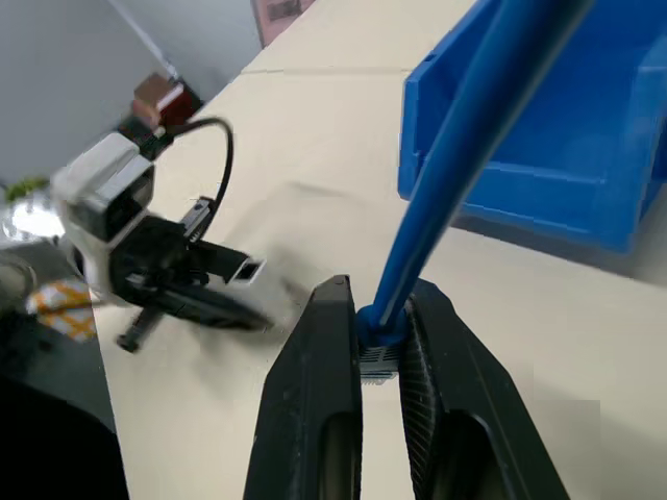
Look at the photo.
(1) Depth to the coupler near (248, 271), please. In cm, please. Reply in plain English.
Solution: Seen from the camera, the coupler near (248, 271) lies at a depth of 24.9cm.
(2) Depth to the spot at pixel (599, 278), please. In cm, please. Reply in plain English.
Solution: Seen from the camera, the spot at pixel (599, 278) lies at a depth of 18.4cm.
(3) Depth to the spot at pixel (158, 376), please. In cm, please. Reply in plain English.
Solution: Seen from the camera, the spot at pixel (158, 376) lies at a depth of 30.1cm.
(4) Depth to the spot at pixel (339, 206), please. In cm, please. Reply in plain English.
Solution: Seen from the camera, the spot at pixel (339, 206) lies at a depth of 31.3cm.
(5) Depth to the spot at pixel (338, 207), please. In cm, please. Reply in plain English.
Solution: Seen from the camera, the spot at pixel (338, 207) lies at a depth of 31.2cm.
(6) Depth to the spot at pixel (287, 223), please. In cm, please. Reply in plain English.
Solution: Seen from the camera, the spot at pixel (287, 223) lies at a depth of 33.6cm.
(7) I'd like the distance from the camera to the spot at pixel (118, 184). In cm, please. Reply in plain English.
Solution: The distance from the camera to the spot at pixel (118, 184) is 20.6cm.
